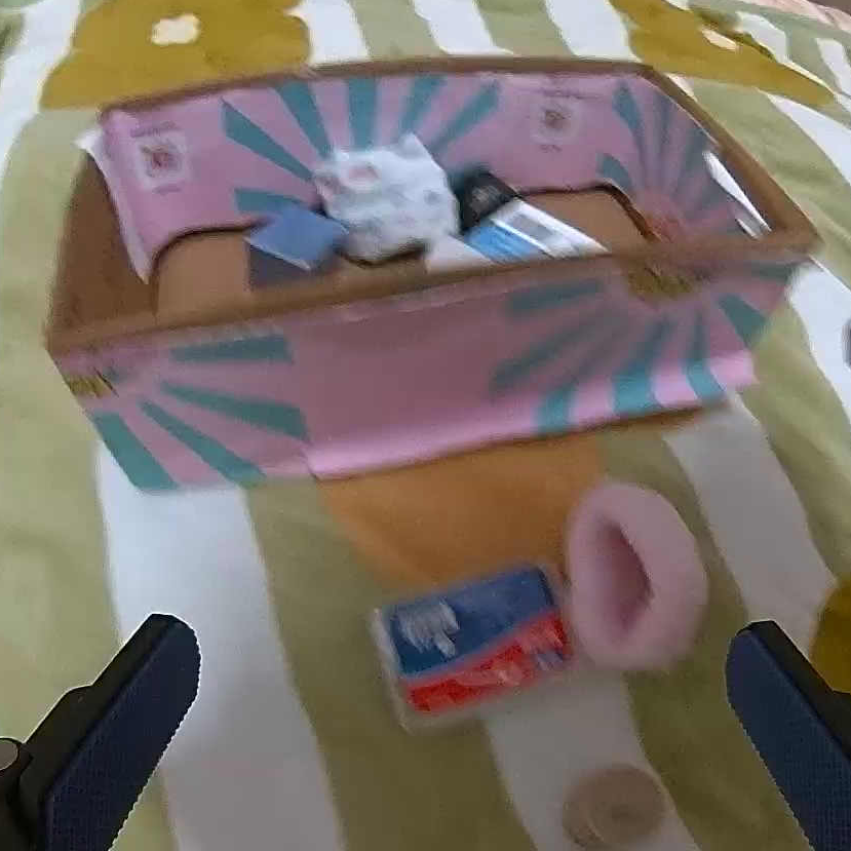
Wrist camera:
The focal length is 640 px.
With the camera turning rightward, would whatever is at the centre of the current view leave the shot later or earlier than the fluffy pink roll? -> earlier
Is the pixel column number of the fluffy pink roll higher than that of the image's centre column? -> yes
